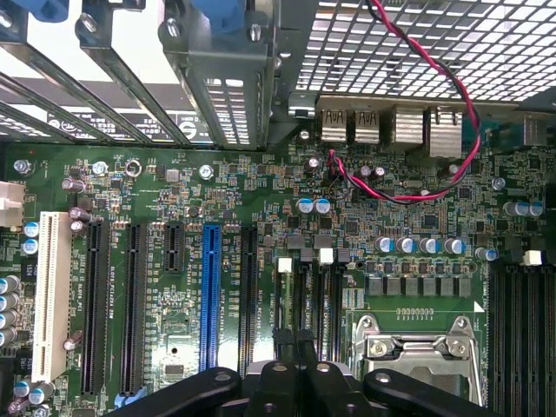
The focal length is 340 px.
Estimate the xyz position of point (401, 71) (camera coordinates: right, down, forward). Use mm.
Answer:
(50, -57, 137)

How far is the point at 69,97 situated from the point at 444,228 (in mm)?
196

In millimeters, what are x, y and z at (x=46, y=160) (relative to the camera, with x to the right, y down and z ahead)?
(-129, -29, 189)

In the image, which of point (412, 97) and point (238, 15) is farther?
point (412, 97)

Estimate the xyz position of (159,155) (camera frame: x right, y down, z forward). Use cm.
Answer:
(-6.7, -3.2, 19.3)

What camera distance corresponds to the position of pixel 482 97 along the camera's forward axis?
16.2cm

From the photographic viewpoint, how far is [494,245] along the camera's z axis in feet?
0.660

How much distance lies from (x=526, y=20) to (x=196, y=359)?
203 mm

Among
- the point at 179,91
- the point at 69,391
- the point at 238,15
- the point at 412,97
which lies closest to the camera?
the point at 238,15

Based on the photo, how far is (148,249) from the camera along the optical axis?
19.0 cm

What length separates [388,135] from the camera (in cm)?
18.0

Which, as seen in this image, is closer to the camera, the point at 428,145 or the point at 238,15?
the point at 238,15

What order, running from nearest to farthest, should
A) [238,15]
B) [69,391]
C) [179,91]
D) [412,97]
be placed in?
[238,15] → [179,91] → [412,97] → [69,391]

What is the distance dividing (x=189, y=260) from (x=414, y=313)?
13.2cm

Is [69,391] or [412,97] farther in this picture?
[69,391]

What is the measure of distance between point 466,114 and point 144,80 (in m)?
0.158

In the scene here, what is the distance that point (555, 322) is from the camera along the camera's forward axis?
19.8 cm

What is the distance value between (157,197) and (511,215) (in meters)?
0.208

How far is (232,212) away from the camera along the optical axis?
0.194 m

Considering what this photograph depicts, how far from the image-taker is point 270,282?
0.633 ft

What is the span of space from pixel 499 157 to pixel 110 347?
251 mm

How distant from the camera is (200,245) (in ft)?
0.630

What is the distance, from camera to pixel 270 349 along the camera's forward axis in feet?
0.627
